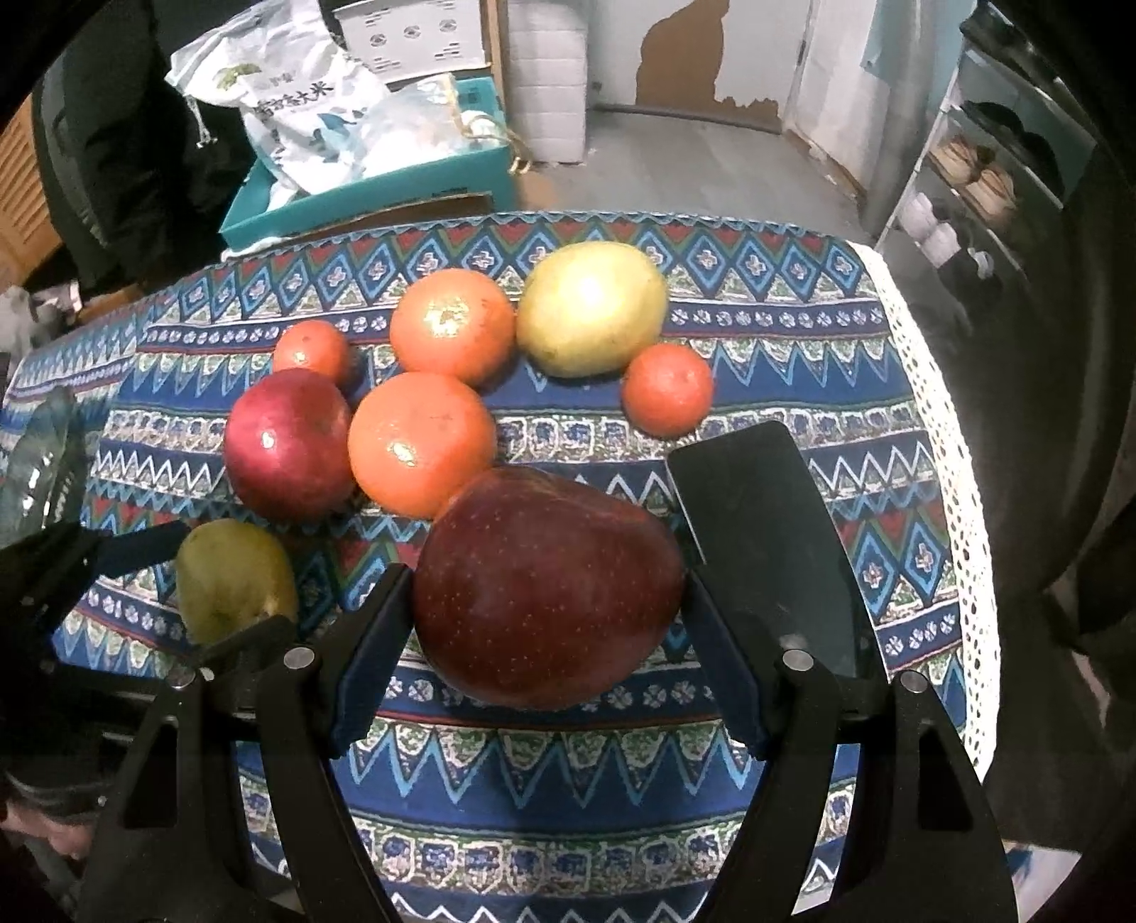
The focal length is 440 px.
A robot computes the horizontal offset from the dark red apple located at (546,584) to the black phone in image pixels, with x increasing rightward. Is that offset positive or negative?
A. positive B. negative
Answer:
A
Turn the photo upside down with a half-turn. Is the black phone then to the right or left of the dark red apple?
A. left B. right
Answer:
A
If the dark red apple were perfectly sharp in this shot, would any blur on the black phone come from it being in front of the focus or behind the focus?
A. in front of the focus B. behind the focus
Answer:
B
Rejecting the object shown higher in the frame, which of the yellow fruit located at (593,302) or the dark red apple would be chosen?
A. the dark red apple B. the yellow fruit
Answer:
A
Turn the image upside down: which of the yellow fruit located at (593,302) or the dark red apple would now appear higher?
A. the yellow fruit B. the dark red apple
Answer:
B
